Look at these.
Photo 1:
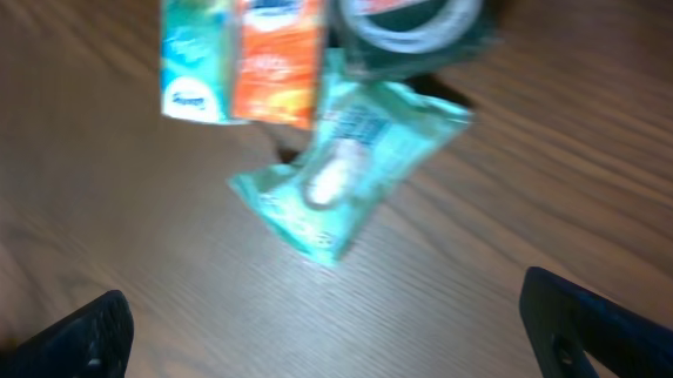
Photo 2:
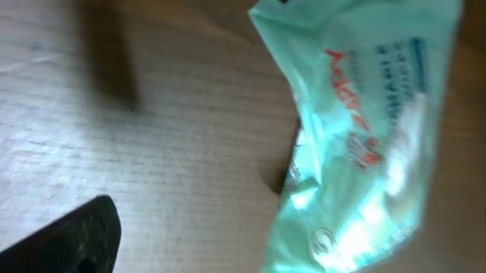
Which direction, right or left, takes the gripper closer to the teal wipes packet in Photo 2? Right.
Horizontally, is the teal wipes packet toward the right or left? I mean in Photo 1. Left.
